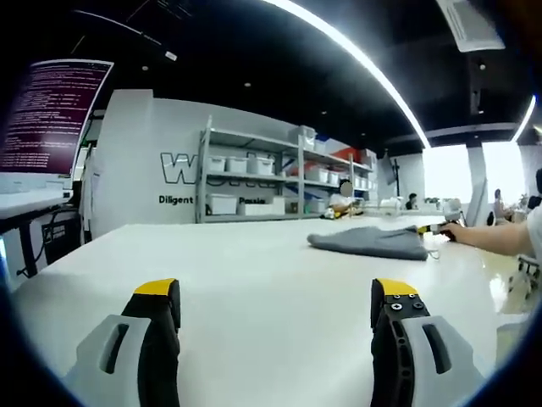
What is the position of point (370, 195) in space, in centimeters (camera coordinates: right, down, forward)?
(266.5, -20.9, 450.0)

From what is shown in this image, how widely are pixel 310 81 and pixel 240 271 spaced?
2861 millimetres

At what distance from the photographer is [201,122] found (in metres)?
2.565

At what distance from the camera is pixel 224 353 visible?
0.107 m

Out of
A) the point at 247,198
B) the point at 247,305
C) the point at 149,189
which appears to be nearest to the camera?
the point at 247,305

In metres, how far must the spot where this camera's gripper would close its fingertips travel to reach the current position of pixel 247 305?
0.107

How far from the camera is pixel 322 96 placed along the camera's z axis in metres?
2.644

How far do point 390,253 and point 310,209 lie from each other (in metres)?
2.943

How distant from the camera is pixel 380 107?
2.819 meters

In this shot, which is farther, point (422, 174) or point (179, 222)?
point (422, 174)

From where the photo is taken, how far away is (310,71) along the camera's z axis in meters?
2.037

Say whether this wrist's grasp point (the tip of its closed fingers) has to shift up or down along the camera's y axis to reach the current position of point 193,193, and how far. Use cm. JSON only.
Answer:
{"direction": "up", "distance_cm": 18.9}

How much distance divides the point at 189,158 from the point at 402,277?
2.831 meters

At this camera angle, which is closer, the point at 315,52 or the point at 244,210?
the point at 315,52

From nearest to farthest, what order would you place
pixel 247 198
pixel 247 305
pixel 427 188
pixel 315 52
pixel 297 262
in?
1. pixel 247 305
2. pixel 297 262
3. pixel 315 52
4. pixel 247 198
5. pixel 427 188

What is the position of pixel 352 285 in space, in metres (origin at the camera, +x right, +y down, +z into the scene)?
(0.120, 0.126, 0.237)

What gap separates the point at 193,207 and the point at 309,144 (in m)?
2.200

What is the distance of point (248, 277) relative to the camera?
0.282 meters

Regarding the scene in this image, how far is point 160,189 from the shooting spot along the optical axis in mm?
2225

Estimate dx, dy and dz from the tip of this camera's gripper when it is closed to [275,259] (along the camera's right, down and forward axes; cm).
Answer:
(0.5, 7.5, 26.7)

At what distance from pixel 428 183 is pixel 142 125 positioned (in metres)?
7.228

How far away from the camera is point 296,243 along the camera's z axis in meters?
0.543

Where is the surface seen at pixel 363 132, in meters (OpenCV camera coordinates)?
(2.297, -1.812, 3.982)

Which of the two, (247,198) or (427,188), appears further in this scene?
(427,188)

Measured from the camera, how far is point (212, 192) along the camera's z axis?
267.3 centimetres

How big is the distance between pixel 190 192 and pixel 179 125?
1.094 meters

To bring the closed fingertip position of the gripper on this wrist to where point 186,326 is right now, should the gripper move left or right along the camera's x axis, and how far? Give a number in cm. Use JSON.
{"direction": "left", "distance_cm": 8.6}
